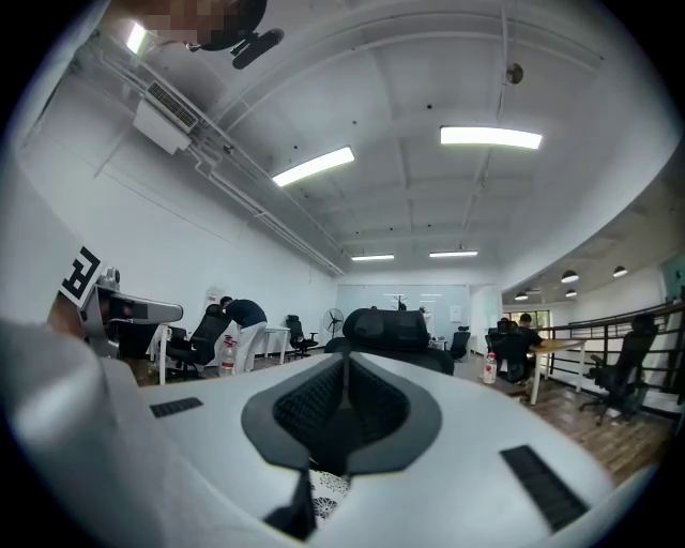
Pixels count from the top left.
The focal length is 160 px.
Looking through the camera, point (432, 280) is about 4.22 m away.
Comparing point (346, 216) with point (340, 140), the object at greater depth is point (346, 216).
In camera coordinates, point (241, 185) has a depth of 2.23 m.
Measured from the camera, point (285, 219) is 3.27 m away.
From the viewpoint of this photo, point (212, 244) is 2.15 m away.
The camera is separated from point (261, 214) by 2.54 m.
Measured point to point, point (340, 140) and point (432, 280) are 3.99 m apart.
